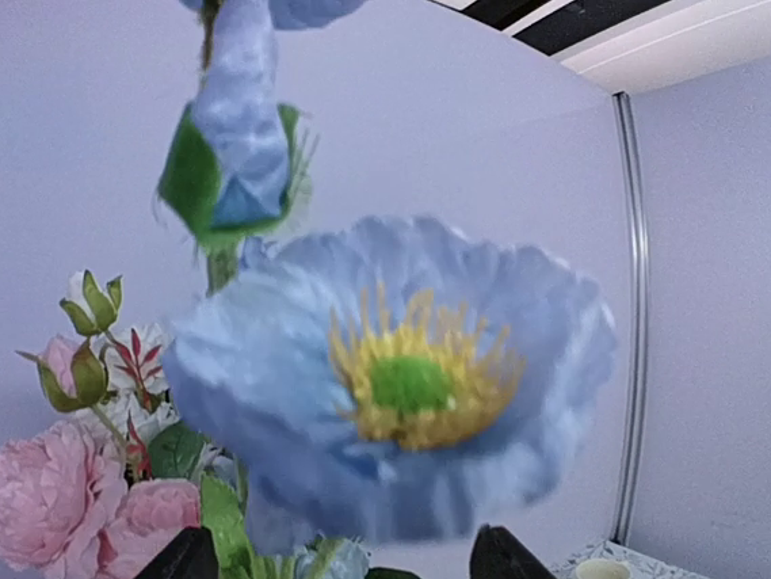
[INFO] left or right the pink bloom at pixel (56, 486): left
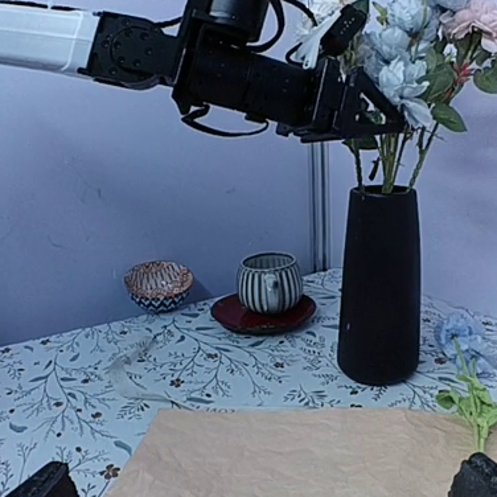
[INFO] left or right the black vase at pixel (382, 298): right
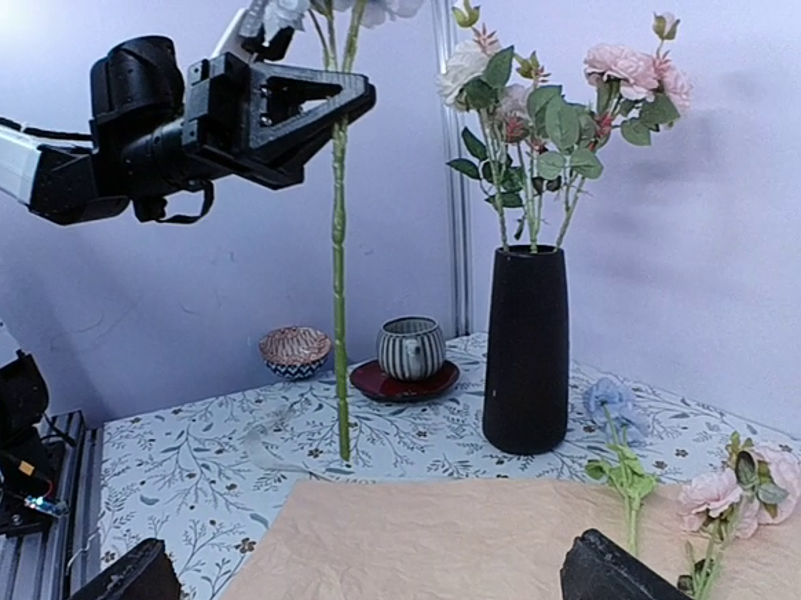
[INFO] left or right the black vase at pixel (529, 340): right
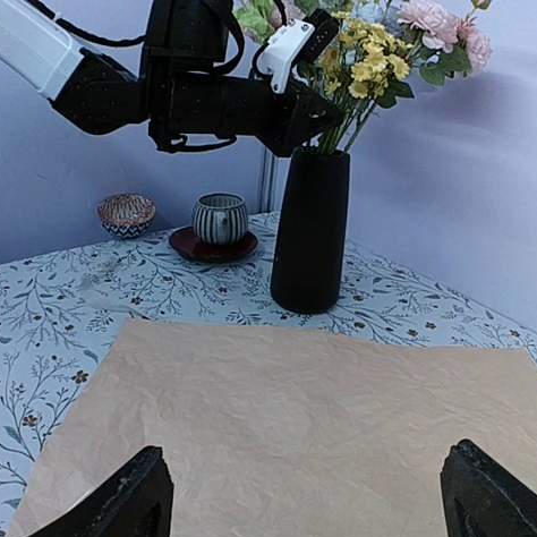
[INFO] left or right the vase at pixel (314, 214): right
